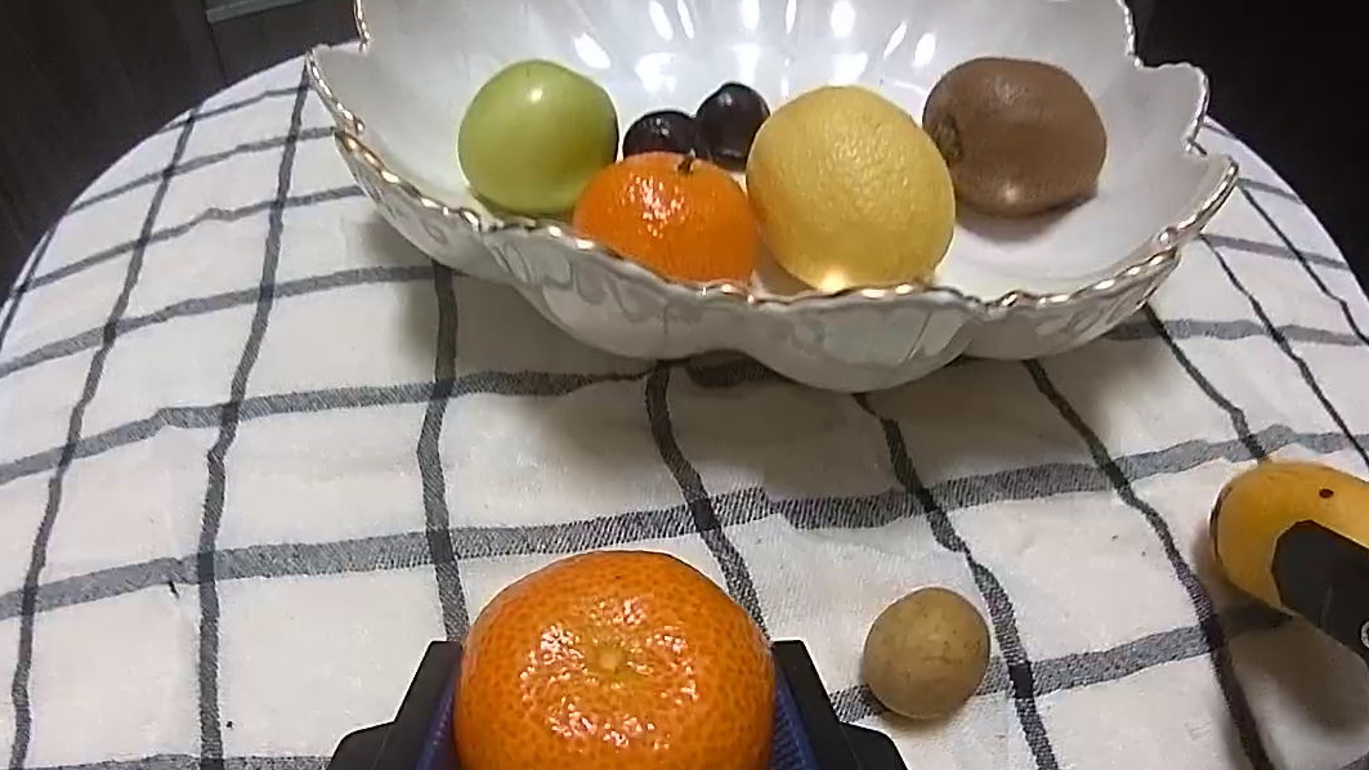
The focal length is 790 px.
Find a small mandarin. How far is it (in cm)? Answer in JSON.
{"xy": [676, 215], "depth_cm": 18.3}
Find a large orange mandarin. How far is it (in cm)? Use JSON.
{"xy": [612, 715], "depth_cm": 9.1}
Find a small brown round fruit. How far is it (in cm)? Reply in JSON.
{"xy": [927, 645], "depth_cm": 13.8}
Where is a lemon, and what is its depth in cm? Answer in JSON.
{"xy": [849, 187], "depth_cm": 18.0}
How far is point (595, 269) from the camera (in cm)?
14.2
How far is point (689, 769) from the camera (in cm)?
8.9
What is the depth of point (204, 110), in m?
0.335
